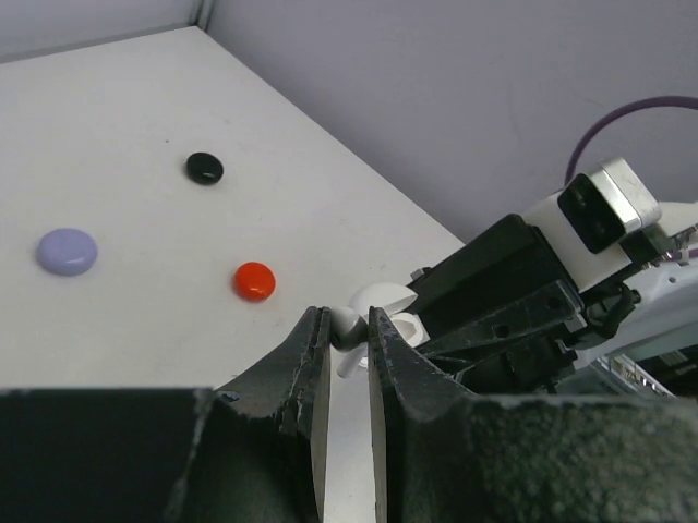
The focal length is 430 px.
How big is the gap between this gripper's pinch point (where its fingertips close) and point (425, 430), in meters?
0.107

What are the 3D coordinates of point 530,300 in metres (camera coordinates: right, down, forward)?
(0.104, 0.020, 0.245)

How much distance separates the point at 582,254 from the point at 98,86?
0.623 m

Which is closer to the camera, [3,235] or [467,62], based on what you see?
[3,235]

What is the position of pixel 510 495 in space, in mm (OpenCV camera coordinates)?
(11, 16, 29)

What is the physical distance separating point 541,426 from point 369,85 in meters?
0.801

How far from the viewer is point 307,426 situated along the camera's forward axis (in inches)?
2.92

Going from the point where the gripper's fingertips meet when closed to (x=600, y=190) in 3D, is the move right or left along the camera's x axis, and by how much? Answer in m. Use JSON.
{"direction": "right", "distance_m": 0.131}

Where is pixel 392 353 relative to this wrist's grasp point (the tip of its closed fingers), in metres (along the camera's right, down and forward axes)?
(0.010, 0.002, -0.050)

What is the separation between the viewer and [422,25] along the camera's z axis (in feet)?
2.206

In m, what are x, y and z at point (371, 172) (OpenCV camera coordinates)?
(0.040, -0.171, 0.788)

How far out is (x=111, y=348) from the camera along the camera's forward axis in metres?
0.397

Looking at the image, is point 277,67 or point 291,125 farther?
point 277,67

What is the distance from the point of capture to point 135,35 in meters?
0.687

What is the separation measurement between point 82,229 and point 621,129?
2.417ft

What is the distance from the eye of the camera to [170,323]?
43.9 cm

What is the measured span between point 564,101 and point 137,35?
68.9 centimetres

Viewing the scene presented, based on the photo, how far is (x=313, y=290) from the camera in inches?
22.04

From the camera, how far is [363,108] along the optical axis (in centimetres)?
78.5

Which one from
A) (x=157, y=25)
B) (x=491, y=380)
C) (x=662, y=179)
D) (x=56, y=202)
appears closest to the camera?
(x=56, y=202)

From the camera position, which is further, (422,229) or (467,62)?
(422,229)

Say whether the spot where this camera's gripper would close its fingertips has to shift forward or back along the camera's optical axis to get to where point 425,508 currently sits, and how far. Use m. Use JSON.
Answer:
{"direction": "back", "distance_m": 0.103}

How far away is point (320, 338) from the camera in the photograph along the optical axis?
0.111m

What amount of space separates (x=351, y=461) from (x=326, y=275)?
23.9cm

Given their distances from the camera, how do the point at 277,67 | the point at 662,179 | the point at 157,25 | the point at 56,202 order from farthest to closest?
the point at 277,67, the point at 157,25, the point at 662,179, the point at 56,202

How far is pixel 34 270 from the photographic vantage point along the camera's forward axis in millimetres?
402

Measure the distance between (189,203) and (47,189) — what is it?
5.85 inches
